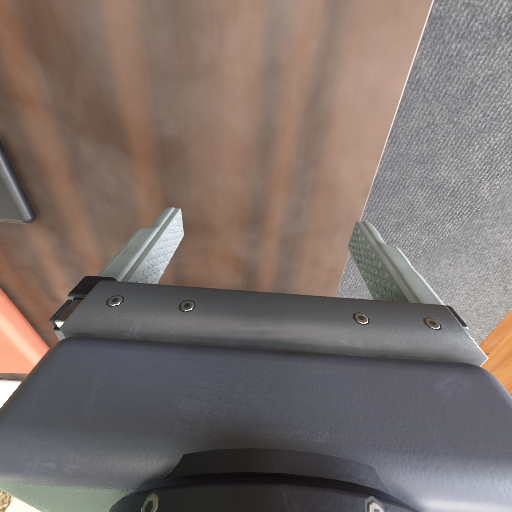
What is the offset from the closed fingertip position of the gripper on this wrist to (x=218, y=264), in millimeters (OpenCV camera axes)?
(-41, 26, 63)

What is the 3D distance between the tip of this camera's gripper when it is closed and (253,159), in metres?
0.051

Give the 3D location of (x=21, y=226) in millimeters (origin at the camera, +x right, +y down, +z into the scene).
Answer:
(-199, -25, 210)

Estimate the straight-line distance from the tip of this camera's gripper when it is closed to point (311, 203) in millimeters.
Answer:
49

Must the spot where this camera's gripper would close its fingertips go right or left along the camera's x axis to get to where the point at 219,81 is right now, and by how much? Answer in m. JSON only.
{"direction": "left", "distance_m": 0.029}

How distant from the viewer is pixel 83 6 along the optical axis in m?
0.132

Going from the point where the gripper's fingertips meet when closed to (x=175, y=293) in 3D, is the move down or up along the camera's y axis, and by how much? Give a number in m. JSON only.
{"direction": "down", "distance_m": 0.030}

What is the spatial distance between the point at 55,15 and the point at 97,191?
0.099 m

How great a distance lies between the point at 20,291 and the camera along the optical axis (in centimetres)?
25.4

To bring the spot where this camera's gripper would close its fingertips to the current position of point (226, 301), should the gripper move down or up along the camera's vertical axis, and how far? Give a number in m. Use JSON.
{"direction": "down", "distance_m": 0.032}

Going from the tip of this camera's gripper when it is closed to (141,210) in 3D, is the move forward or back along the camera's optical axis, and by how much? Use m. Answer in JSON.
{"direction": "forward", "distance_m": 0.035}

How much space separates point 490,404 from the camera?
53mm

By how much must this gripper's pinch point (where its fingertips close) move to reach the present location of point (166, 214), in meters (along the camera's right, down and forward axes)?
(-0.060, -0.006, -0.016)

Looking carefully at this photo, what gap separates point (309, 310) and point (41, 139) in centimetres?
21.3

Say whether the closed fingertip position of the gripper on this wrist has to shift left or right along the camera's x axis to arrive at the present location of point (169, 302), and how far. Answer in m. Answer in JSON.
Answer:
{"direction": "left", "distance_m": 0.033}

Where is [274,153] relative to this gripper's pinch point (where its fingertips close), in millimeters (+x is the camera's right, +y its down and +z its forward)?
(5, -52, 7)

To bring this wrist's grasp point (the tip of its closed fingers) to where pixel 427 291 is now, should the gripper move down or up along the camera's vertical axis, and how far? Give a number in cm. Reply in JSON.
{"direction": "down", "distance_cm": 3.3}

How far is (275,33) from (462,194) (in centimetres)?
65.4

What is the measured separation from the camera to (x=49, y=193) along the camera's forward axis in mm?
193

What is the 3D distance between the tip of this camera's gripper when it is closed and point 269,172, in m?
0.044
